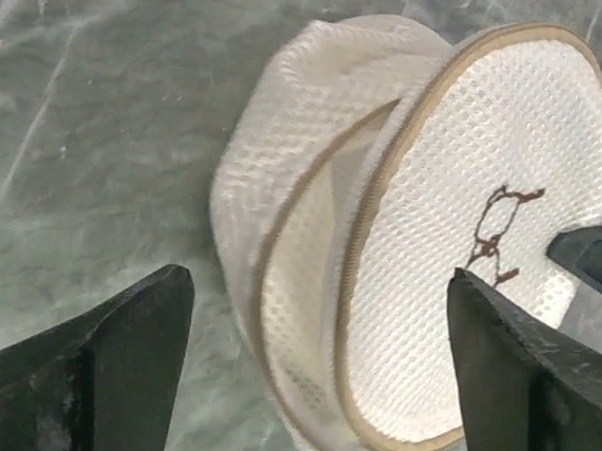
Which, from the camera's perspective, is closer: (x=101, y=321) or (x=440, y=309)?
(x=101, y=321)

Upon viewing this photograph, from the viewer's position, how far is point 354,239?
0.177m

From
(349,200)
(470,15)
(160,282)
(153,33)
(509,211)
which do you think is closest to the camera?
(160,282)

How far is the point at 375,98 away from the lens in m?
0.191

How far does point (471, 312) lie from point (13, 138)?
0.472ft

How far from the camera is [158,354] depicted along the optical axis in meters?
0.126

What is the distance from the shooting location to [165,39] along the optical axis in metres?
0.213

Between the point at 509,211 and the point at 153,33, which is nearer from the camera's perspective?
the point at 153,33

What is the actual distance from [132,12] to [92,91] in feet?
0.097

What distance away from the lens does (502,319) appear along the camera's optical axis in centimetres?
10.4

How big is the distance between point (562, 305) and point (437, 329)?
87 millimetres

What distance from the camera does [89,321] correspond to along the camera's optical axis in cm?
10.7

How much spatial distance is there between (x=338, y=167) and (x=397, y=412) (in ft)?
0.312

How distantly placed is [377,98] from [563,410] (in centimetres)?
13.5

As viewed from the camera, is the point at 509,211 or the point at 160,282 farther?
the point at 509,211

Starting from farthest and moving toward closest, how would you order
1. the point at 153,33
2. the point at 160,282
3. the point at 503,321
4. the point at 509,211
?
the point at 509,211
the point at 153,33
the point at 160,282
the point at 503,321

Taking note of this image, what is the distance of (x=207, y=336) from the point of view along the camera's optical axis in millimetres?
239

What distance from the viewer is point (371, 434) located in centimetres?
20.9

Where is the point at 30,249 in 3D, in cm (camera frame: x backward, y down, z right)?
(-19.6, 0.7, -8.2)

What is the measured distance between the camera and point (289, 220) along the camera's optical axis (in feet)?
0.615

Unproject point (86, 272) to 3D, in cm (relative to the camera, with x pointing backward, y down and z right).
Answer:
(-20.8, 1.5, -6.9)

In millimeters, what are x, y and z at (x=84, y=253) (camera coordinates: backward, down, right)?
(-206, 9, -70)

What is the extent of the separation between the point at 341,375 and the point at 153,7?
13.5 cm
